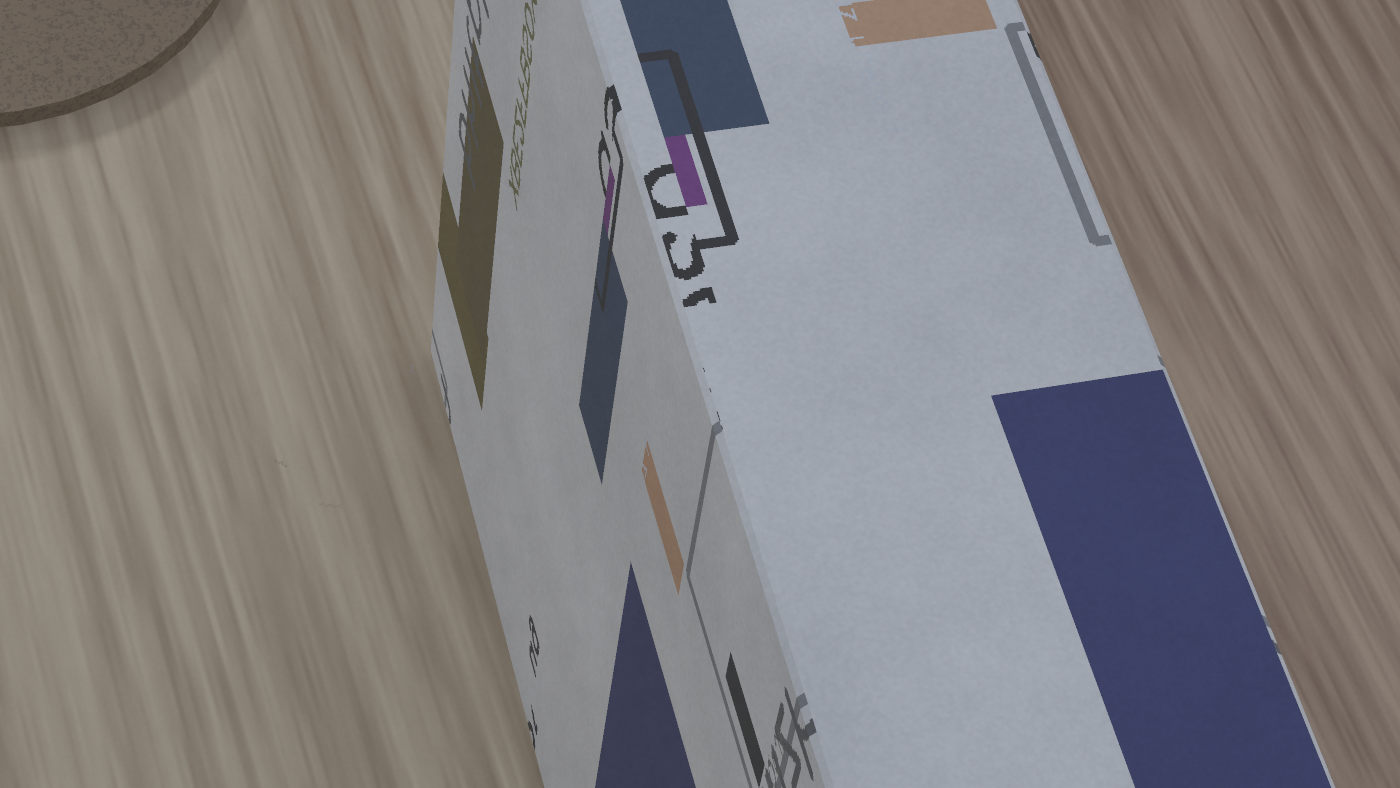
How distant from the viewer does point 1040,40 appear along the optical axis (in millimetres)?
1648

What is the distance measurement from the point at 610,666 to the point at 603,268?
66mm

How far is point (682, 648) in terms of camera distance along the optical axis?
0.453m

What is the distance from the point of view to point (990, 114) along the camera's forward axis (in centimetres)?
45.2

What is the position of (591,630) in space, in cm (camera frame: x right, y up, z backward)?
(-1.6, -3.4, -51.2)

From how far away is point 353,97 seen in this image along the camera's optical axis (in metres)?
0.653

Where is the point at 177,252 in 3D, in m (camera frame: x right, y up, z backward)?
(-0.093, 0.025, -0.628)

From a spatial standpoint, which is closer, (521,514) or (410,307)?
(521,514)

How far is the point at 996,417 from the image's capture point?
423 mm

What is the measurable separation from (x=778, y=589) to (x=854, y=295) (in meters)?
0.045

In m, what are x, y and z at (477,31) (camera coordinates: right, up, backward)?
(-0.034, 0.055, -0.531)

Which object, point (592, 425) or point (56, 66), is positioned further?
point (56, 66)

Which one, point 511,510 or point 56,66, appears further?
point 56,66

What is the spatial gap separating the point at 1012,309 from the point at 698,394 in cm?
4.1

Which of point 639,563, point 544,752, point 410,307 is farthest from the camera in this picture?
point 410,307

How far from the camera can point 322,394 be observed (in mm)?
613

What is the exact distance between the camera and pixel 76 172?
25.04 inches

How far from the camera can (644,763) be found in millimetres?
488

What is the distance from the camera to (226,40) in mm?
658

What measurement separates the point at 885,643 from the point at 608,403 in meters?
0.086

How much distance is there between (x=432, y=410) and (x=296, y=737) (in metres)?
0.070

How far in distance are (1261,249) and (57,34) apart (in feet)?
3.308

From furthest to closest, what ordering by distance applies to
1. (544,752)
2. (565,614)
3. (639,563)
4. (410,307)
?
(410,307), (544,752), (565,614), (639,563)
